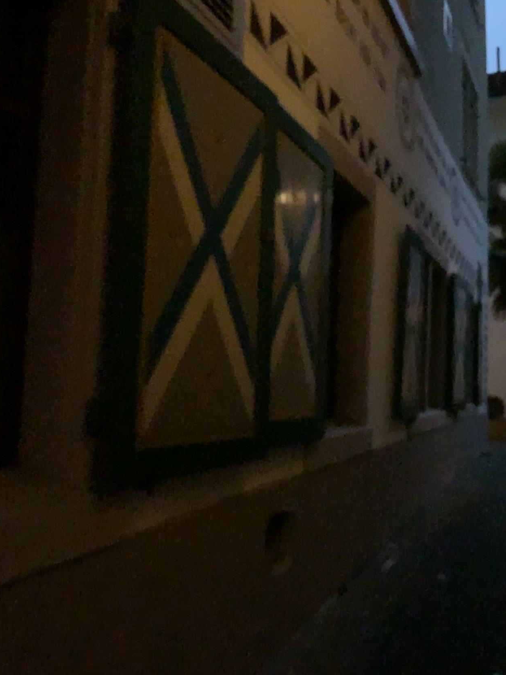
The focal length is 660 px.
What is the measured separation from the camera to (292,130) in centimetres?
305

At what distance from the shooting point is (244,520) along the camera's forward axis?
2.74 metres

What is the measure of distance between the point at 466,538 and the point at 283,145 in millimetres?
3394

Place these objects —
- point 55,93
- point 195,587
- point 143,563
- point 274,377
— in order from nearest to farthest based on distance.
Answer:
point 55,93
point 143,563
point 195,587
point 274,377

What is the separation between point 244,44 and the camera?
2707mm

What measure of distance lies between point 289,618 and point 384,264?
8.37ft

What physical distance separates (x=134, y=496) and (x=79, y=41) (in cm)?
135

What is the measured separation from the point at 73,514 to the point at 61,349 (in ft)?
1.47

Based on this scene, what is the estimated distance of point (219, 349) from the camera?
2.34 meters

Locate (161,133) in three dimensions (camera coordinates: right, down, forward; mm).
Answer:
(-285, -638, 2047)

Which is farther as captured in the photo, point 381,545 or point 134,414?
point 381,545

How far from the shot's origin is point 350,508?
408 centimetres

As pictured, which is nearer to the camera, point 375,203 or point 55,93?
point 55,93

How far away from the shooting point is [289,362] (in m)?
3.00

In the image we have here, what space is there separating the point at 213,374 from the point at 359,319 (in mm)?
2213

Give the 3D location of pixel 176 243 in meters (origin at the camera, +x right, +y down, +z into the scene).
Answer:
(-0.25, -0.30, 2.11)

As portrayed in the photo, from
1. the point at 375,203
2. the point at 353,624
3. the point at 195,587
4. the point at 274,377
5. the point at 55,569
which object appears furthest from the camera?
the point at 375,203

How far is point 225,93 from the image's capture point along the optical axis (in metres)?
2.36

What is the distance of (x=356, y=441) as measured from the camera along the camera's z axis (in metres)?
4.24

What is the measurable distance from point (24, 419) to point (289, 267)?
150 cm

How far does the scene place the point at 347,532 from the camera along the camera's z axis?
4.02 m

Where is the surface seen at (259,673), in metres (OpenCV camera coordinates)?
(0.03, 1.44, 2.83)

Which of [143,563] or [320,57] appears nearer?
[143,563]
